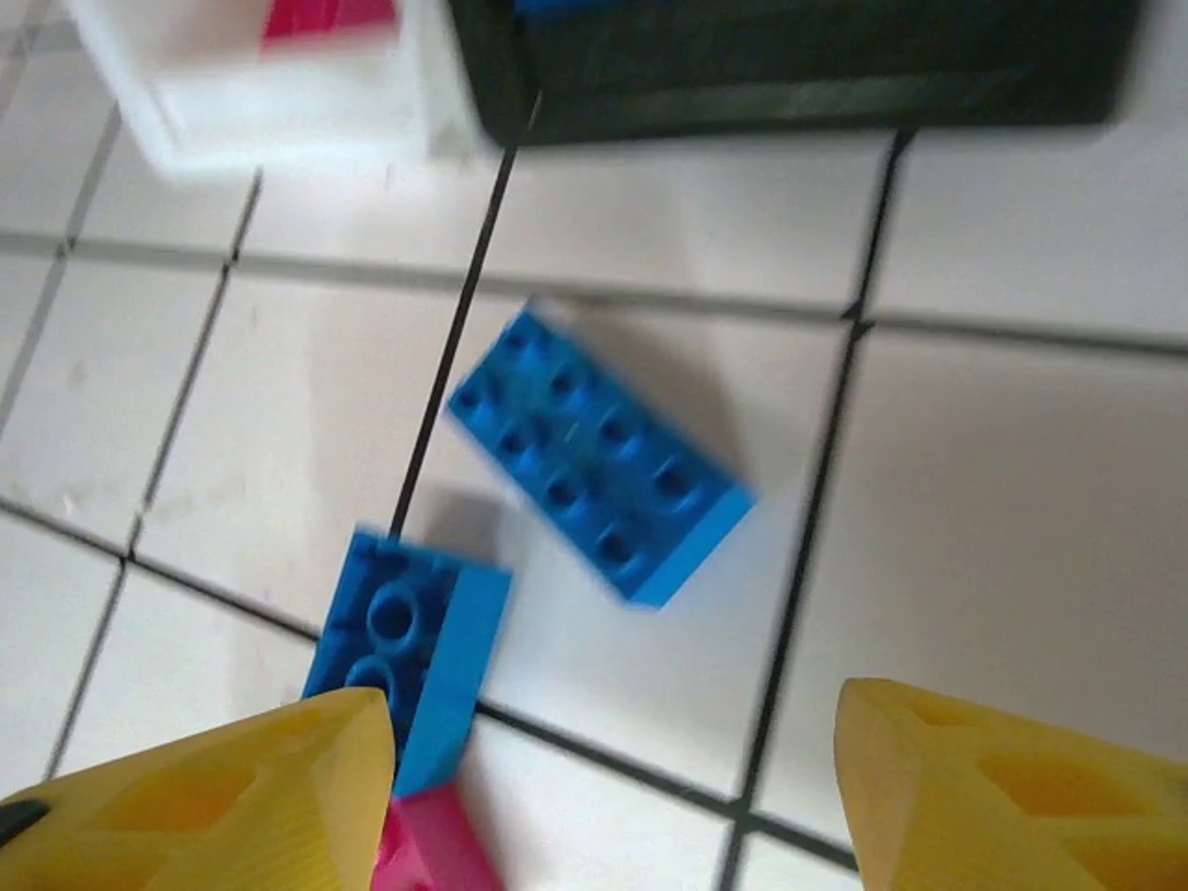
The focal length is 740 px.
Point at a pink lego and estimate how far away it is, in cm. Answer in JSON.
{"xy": [431, 852], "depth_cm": 14.4}
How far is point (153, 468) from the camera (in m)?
0.233
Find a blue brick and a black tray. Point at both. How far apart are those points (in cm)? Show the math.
Blue brick: pixel (628, 490), depth: about 14.1 cm
Black tray: pixel (633, 69), depth: about 14.1 cm
Gap across the image: about 8.1 cm
Depth gap = 14.1 - 14.1 = 0.0 cm
Distance = sqrt(gap across the image^2 + depth gap^2) = sqrt(8.1^2 + 0.0^2) = 8.1 cm
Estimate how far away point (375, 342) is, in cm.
20.5
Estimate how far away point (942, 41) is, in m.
0.117
